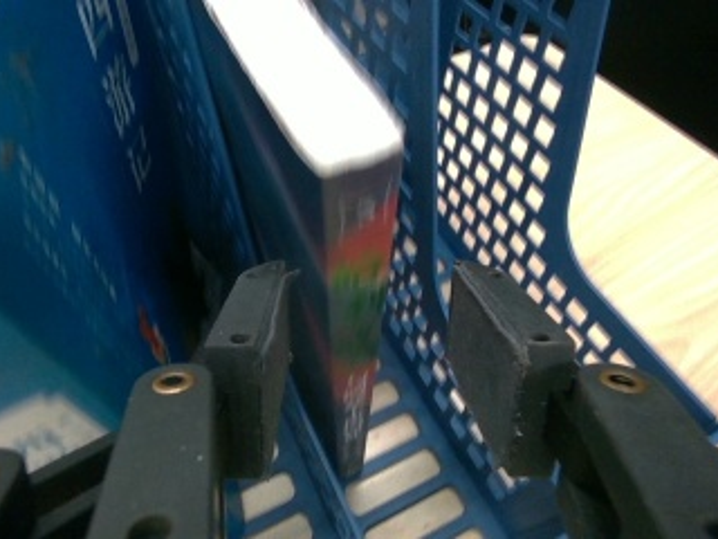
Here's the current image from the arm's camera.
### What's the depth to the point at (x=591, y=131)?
about 19.1 in

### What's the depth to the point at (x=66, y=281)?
about 3.9 in

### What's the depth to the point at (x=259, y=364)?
about 2.8 in

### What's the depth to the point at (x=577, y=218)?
about 16.3 in

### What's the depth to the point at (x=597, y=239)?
about 16.0 in

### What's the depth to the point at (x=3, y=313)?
about 2.7 in

